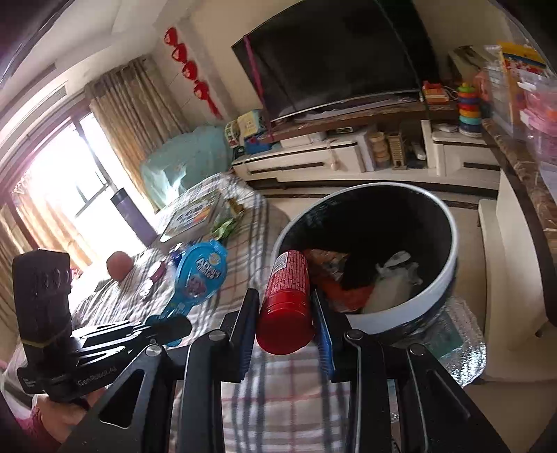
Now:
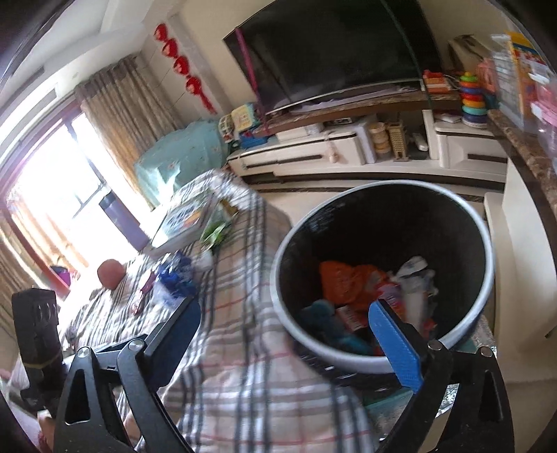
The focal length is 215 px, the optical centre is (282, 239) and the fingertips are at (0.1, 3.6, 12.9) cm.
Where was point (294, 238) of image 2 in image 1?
[292, 229]
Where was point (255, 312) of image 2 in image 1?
[257, 289]
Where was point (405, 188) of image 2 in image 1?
[391, 189]
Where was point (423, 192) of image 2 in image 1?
[404, 192]
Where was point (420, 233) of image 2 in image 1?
[406, 230]
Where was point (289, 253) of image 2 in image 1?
[288, 240]
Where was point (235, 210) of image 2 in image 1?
[241, 208]
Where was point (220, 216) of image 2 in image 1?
[227, 213]
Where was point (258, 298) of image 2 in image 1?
[260, 278]
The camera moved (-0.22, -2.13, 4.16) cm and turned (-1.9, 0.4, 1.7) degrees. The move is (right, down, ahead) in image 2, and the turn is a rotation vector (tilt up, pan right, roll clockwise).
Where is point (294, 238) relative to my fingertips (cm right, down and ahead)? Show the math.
Same point in image 1: (292, 229)
Lens distortion: small
Corrected for the turn = (292, 229) rotated by (1.9, -0.4, -1.7) degrees = (290, 222)
Parallax in y = 222 − 238 = -16 px
Pixels from centre = 222 − 239 = -17 px
Depth = (focal length × move down − pixels from centre × move ahead) ÷ parallax = (215 × (-2.13) − (-17) × 4.16) ÷ (-16) = (-457.95 − (-70.72)) ÷ (-16) = -387.23 ÷ (-16) = 24.2 cm
Right of the camera = (x − centre x) × depth ÷ focal length = (294 − 282) × 24.2 ÷ 215 = 1.4 cm
Down from the camera = (y − centre y) × depth ÷ focal length = (238 − 239) × 24.2 ÷ 215 = -0.1 cm
From the fingertips = (right, down, depth) − fingertips = (1.4, -0.1, 24.2) − (0.1, 3.6, 12.9) = (1.3, -3.7, 11.3) cm
Between the fingers? no
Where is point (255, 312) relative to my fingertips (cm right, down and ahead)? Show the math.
Same point in image 1: (257, 289)
Lens distortion: small
Corrected for the turn = (257, 289) rotated by (1.9, -0.4, -1.7) degrees = (257, 282)
Parallax in y = 282 − 312 = -30 px
Pixels from centre = 282 − 239 = 43 px
Depth = (focal length × move down − pixels from centre × move ahead) ÷ parallax = (215 × (-2.13) − 43 × 4.16) ÷ (-30) = (-457.95 − 178.88) ÷ (-30) = -636.83 ÷ (-30) = 21.2 cm
Right of the camera ≈ -2.9 cm
Down from the camera ≈ 7.6 cm
From the fingertips = (right, down, depth) − fingertips = (-2.9, 7.6, 21.2) − (0.1, 3.6, 12.9) = (-3.0, 4.0, 8.3) cm
Between the fingers? no
